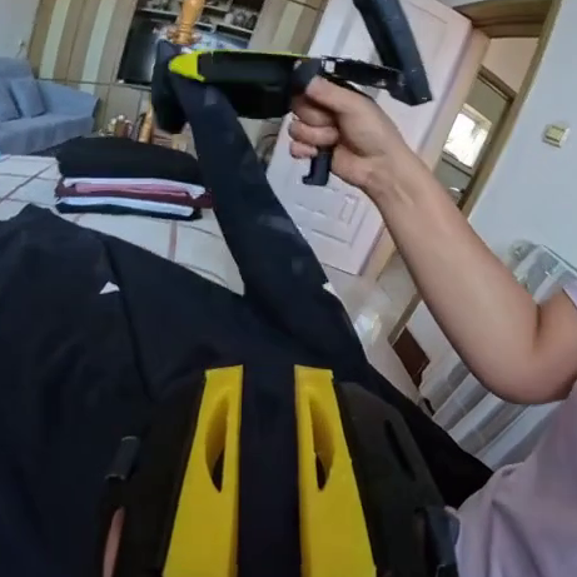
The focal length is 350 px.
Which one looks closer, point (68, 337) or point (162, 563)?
point (162, 563)

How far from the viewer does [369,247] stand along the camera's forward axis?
8.406 feet

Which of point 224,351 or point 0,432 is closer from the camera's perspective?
point 0,432

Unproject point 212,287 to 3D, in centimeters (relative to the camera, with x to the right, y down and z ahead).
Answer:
(-11.1, -0.4, 51.3)

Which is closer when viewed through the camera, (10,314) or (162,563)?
(162,563)

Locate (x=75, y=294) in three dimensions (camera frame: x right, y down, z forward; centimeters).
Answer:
(-24.4, -0.3, 36.3)

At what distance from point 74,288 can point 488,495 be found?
536mm

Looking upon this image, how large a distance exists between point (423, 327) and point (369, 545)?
1.793 meters

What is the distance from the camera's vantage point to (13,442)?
0.636 ft

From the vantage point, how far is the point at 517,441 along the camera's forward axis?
91.6 cm

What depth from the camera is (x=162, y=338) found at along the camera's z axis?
0.365 m

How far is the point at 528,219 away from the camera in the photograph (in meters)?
1.225

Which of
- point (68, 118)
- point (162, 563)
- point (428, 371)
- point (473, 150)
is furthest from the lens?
point (473, 150)

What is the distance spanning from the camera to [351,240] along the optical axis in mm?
2537

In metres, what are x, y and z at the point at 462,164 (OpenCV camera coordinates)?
(1.713, -1.294, 3.262)

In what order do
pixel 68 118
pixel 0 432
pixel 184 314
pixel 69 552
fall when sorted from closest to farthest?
pixel 69 552
pixel 0 432
pixel 184 314
pixel 68 118

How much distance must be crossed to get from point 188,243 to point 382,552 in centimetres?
65.8

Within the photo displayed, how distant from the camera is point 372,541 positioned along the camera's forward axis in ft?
0.193

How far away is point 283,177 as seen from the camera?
2.334m

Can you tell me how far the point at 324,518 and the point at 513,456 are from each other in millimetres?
1213

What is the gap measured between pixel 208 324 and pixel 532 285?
43.01 inches

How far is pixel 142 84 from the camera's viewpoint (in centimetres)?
306.2

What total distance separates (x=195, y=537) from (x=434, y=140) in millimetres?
2613
